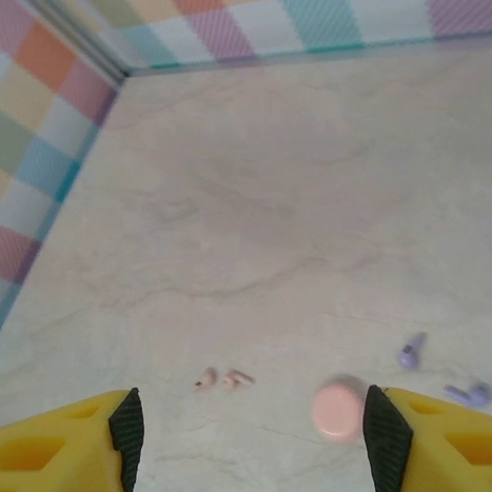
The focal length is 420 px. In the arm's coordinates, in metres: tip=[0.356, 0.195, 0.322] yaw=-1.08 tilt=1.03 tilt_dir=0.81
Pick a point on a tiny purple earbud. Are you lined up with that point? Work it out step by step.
Tiny purple earbud: pixel (409, 357)
Spot straight below the gripper: (431, 455)
Offset right in the image: about -0.002 m
Offset up in the image: about 0.076 m
Image right, in the arm's axes = (cos(yaw), sin(yaw)) = (cos(-1.08), sin(-1.08)) = (0.471, -0.882)
Image up, in the arm's axes = (-sin(yaw), cos(yaw)) = (0.882, 0.471)
Move = offset right * image right + offset up * image up = -0.002 * (0.471, -0.882) + 0.076 * (0.882, 0.471) = (0.066, 0.038) m
Goal = tip + move = (0.356, 0.195) + (0.066, 0.038) = (0.422, 0.233) m
Length of the move = sqrt(0.066^2 + 0.038^2) = 0.076 m
Lined up (within 0.02 m)? 0.076 >= 0.02, so no
